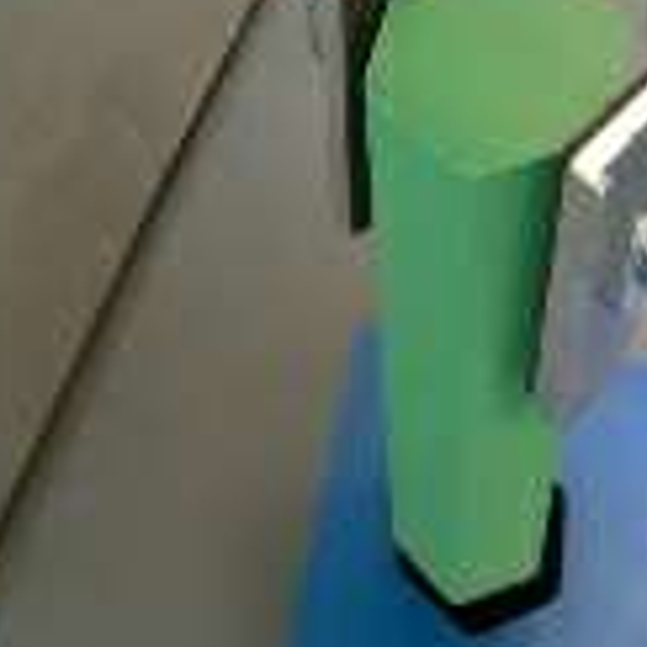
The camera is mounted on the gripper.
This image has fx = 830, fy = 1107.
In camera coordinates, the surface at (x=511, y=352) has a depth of 14 centimetres.
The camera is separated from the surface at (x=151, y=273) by 33 centimetres.
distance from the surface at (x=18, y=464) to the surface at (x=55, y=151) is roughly 9 centimetres
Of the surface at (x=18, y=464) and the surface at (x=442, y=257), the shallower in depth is the surface at (x=442, y=257).
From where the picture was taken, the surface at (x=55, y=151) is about 31 centimetres away.
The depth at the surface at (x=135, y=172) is 33 centimetres.
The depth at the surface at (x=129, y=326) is 31 centimetres.
